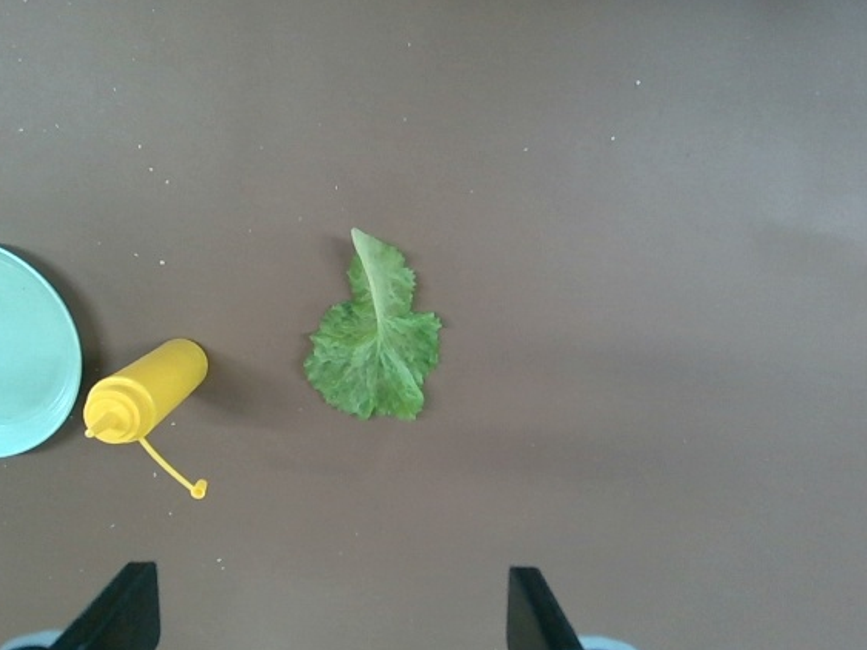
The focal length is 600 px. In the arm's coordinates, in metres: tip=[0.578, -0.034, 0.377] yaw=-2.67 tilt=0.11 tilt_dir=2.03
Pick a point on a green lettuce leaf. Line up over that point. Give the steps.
Green lettuce leaf: pixel (376, 348)
Going straight down, the gripper lands at: (361, 336)
Error right in the picture ≈ 0.012 m
Error up in the picture ≈ -0.011 m
Picture right, in the arm's axes = (cos(yaw), sin(yaw)) = (cos(-2.67), sin(-2.67)) = (-0.891, -0.454)
Picture up, in the arm's axes = (-sin(yaw), cos(yaw)) = (0.454, -0.891)
Move = error right * picture right + error up * picture up = 0.012 * (-0.891, -0.454) + (-0.011) * (0.454, -0.891) = (-0.016, 0.004) m
Goal = tip + move = (0.578, -0.034) + (-0.016, 0.004) = (0.562, -0.030) m
Length of the move = sqrt((-0.016)^2 + 0.004^2) = 0.016 m
Lined up before the move (within 0.02 m)? 0.016 < 0.02, so yes
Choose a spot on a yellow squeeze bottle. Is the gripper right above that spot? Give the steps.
Yellow squeeze bottle: pixel (133, 399)
Going straight down, the gripper lands at: (361, 336)
Error right in the picture ≈ -0.151 m
Error up in the picture ≈ -0.016 m
Picture right, in the arm's axes = (cos(yaw), sin(yaw)) = (cos(-2.67), sin(-2.67)) = (-0.891, -0.454)
Picture up, in the arm's axes = (-sin(yaw), cos(yaw)) = (0.454, -0.891)
Move = error right * picture right + error up * picture up = -0.151 * (-0.891, -0.454) + (-0.016) * (0.454, -0.891) = (0.127, 0.083) m
Goal = tip + move = (0.578, -0.034) + (0.127, 0.083) = (0.705, 0.049) m
Length of the move = sqrt(0.127^2 + 0.083^2) = 0.152 m
Lined up (within 0.02 m)? 0.152 >= 0.02, so no
